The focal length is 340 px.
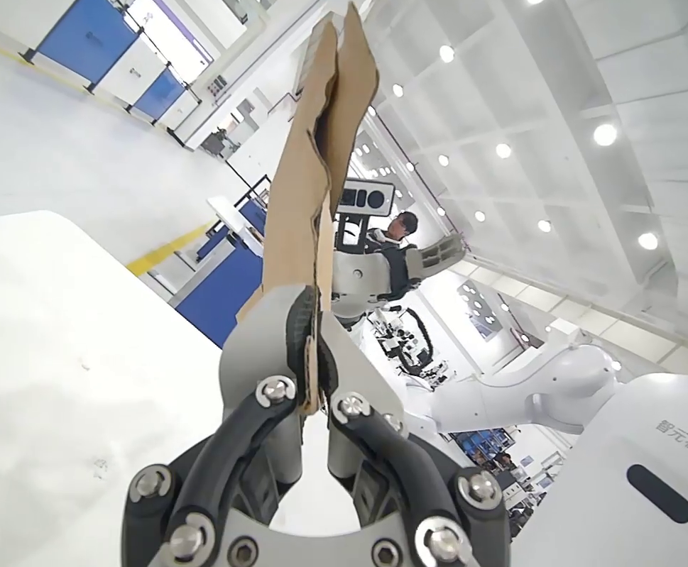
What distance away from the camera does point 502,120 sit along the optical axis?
14.837ft

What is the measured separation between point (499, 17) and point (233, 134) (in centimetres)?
482.5

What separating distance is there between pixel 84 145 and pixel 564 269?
6436 millimetres

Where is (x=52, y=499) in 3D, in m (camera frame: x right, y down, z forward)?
(-0.252, 0.185, 0.244)

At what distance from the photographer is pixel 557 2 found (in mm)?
2991

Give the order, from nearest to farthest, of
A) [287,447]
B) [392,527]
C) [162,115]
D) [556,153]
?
[392,527] → [287,447] → [556,153] → [162,115]

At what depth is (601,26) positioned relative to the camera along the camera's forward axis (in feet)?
9.266

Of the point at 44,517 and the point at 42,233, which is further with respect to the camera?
the point at 42,233

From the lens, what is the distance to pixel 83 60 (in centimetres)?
386.7

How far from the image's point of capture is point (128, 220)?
8.496 feet

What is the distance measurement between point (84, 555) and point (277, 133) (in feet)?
23.823

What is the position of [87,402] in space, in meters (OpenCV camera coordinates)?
(-0.294, 0.134, 0.346)

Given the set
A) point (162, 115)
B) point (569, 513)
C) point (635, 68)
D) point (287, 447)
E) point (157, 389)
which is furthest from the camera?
point (162, 115)

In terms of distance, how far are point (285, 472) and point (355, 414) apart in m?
0.032

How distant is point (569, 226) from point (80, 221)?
5556 mm

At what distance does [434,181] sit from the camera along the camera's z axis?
275.03 inches

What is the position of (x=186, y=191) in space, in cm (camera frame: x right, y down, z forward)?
(-223.0, -130.6, 474.0)

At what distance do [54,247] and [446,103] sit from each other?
572.9 cm

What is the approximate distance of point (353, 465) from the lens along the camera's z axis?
3.33 inches

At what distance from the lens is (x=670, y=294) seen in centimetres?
416.9

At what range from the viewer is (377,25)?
5197 millimetres

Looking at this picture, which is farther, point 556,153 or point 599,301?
point 599,301

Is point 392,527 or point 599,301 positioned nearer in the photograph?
point 392,527
